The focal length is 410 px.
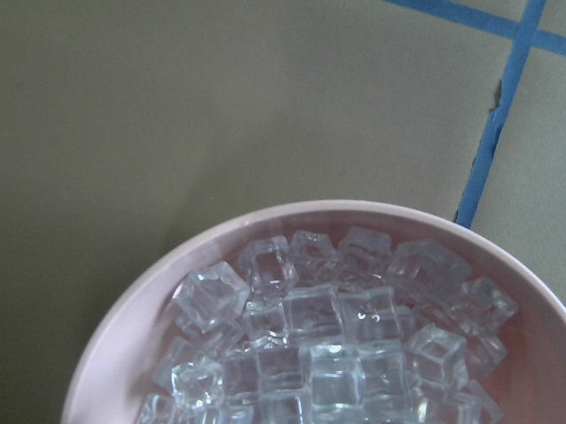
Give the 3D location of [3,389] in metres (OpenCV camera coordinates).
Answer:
(-0.171, 0.109, 0.247)

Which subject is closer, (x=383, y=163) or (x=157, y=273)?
(x=157, y=273)

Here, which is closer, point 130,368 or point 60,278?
point 130,368

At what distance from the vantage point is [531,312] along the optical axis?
0.510ft

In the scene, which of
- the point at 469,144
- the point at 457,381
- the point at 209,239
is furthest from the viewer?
the point at 469,144

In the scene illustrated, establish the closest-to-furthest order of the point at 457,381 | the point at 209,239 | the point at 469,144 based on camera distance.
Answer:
the point at 209,239 → the point at 457,381 → the point at 469,144

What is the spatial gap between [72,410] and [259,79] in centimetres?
18.2

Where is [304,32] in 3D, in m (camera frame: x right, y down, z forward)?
(0.012, -0.102, 0.233)

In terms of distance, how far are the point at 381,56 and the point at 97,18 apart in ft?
0.538

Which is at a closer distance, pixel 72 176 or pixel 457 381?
pixel 457 381

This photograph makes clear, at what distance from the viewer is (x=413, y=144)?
0.235 metres

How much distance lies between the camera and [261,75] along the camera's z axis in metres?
0.234

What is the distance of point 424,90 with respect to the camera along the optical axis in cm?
23.3

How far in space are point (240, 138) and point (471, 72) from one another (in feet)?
0.449

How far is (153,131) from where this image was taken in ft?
0.778

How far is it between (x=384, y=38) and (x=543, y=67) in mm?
92

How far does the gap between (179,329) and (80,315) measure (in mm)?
87

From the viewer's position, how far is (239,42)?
0.234 metres

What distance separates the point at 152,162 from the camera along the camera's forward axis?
238 mm

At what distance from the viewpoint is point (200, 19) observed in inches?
9.18

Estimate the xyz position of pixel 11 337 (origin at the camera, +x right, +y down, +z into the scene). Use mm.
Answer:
(-164, 77, 245)

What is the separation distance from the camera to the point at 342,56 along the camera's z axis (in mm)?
233

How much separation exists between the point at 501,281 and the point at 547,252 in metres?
0.108
